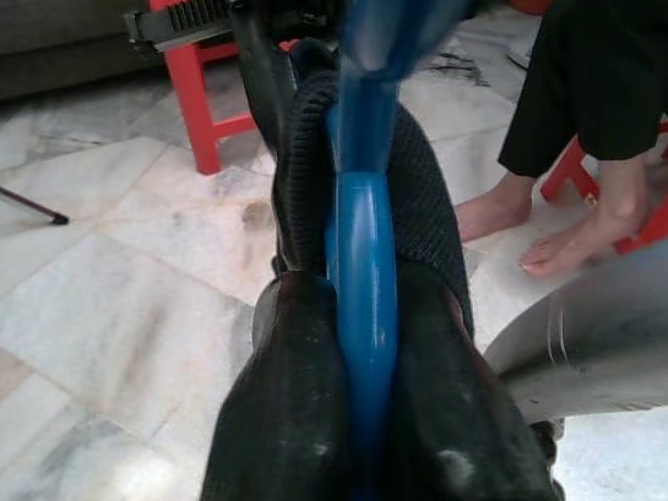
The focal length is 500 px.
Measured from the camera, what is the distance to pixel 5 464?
2.702ft

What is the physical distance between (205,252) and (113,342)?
25.8 cm

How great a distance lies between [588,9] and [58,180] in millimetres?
1154

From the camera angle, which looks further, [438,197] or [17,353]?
[17,353]

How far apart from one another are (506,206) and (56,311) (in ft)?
3.088

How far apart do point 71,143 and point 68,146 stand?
0.011 meters

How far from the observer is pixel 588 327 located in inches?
12.83

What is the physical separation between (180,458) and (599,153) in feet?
2.700

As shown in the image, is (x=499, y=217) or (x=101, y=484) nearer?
(x=101, y=484)

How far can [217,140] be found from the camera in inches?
44.69

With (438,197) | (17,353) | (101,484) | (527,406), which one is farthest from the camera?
(17,353)

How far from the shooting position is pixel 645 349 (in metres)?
0.298

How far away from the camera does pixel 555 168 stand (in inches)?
41.70

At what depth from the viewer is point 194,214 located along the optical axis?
3.648ft

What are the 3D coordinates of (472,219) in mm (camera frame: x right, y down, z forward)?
(285, -63, 1036)

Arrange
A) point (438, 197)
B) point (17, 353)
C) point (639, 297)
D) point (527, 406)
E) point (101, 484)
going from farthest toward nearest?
point (17, 353), point (101, 484), point (527, 406), point (639, 297), point (438, 197)

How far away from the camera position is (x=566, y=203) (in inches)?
42.98

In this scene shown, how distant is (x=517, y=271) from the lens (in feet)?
3.305

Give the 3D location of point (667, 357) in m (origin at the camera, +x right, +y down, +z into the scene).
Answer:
(0.192, 0.062, 0.290)

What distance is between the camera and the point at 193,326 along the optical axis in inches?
37.82

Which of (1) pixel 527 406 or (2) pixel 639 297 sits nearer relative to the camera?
(2) pixel 639 297

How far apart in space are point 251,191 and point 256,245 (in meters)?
0.155

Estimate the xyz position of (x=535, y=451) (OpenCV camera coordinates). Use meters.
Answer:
(0.025, 0.026, 0.063)
